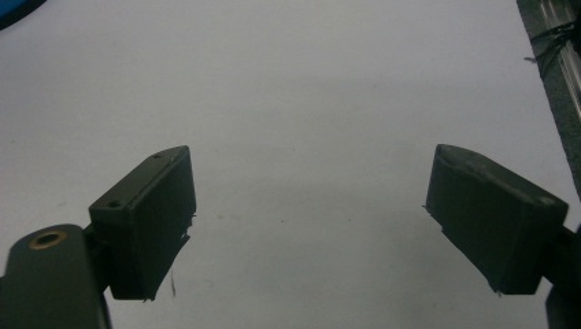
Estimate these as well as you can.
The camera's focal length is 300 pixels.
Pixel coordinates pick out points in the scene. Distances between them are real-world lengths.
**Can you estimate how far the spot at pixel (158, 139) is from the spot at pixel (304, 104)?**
80 millimetres

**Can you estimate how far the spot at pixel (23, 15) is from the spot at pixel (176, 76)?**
149 millimetres

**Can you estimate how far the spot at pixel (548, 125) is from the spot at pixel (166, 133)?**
189 millimetres

